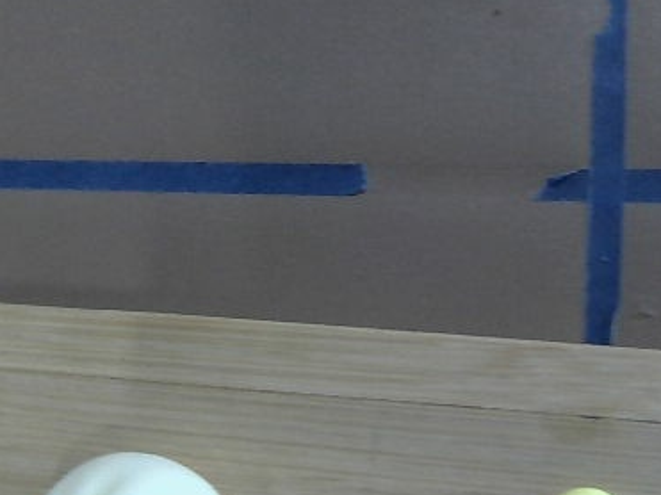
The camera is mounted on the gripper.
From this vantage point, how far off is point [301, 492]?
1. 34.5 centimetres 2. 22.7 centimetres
2

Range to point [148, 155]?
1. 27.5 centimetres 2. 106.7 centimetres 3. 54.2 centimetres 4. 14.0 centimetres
1

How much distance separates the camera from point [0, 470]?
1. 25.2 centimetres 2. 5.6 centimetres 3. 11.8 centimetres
1

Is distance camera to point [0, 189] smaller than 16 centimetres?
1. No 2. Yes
1

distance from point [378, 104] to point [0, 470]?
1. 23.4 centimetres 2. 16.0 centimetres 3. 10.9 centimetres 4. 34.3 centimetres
2

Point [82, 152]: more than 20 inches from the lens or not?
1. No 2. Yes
1

